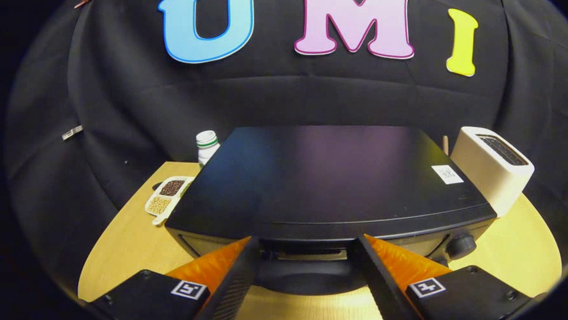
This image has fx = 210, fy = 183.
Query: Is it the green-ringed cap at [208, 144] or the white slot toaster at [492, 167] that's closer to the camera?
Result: The nearer one is the white slot toaster.
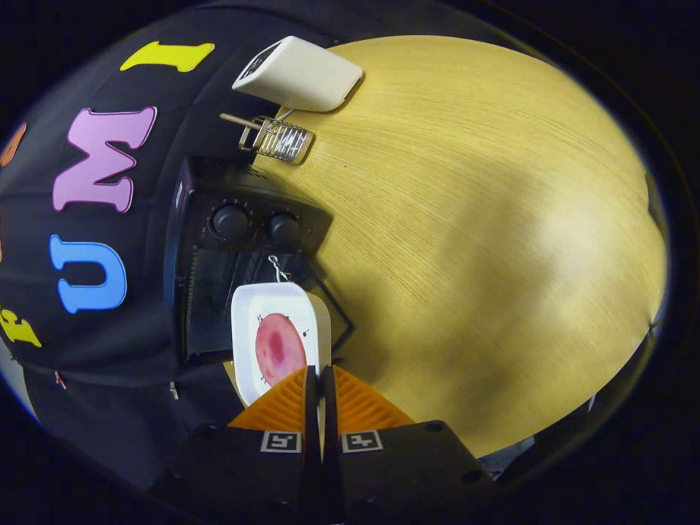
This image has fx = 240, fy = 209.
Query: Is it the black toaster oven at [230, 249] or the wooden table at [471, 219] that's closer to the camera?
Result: The nearer one is the wooden table.
